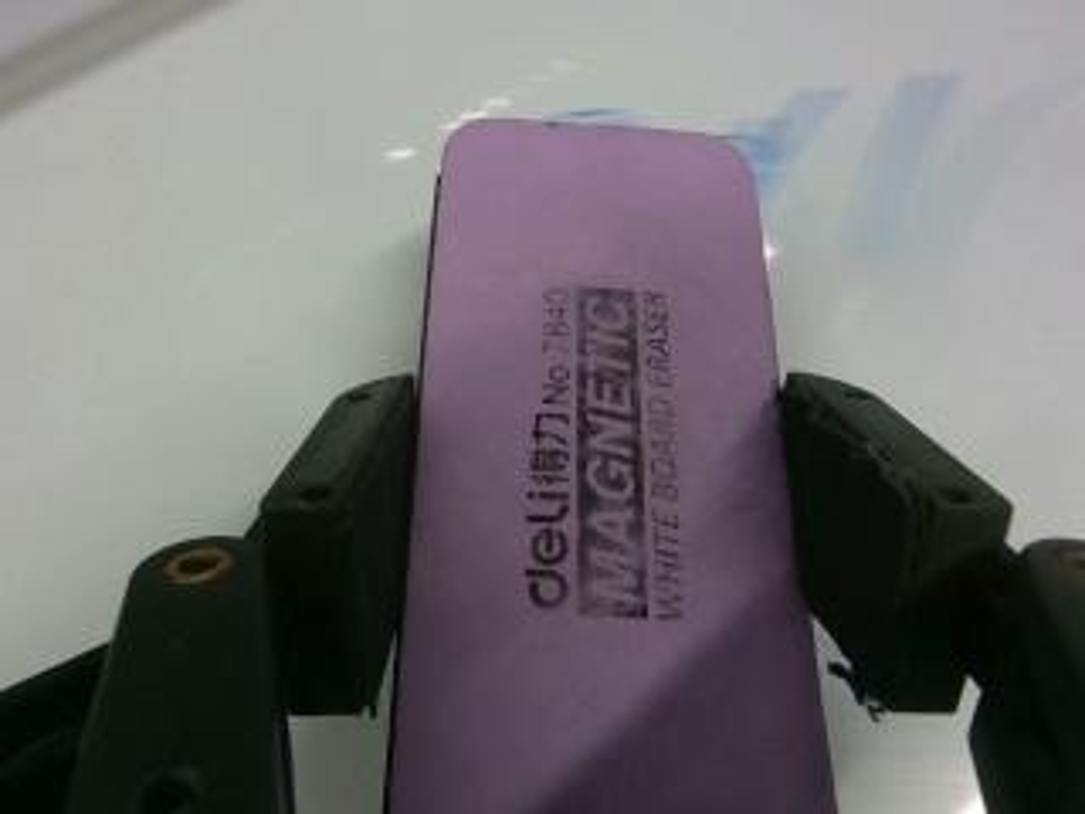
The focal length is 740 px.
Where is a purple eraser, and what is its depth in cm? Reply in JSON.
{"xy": [612, 673], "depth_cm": 7.8}
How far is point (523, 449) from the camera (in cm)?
8.7
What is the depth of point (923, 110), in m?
0.159
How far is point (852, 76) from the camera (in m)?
0.164
